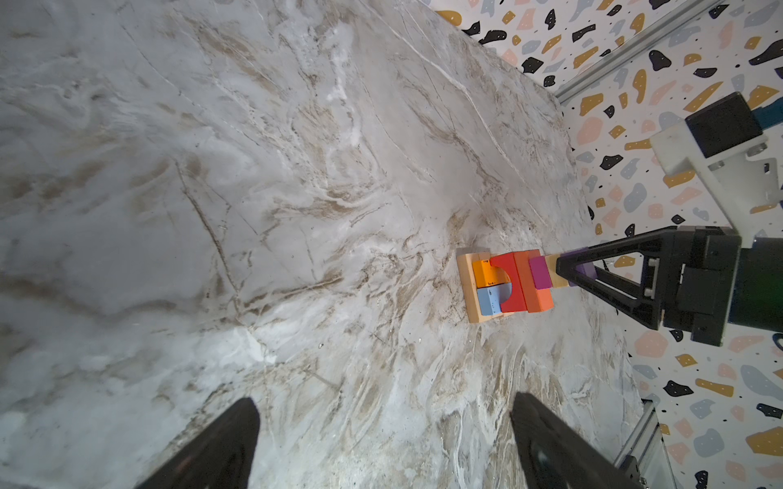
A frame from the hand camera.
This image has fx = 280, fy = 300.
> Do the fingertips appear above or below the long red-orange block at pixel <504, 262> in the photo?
Below
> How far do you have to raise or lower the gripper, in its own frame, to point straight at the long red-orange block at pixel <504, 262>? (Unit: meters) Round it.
Down by 0.06 meters
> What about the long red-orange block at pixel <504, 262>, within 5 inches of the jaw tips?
Nope
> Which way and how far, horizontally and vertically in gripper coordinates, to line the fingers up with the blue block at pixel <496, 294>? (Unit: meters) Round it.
Right by 0.12 meters; down by 0.09 meters
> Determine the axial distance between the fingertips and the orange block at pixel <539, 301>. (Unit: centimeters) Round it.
17 centimeters
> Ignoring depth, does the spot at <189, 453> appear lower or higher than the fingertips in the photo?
Lower
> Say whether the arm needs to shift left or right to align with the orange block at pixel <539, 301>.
Right
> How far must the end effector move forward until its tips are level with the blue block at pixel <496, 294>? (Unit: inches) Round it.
8 inches
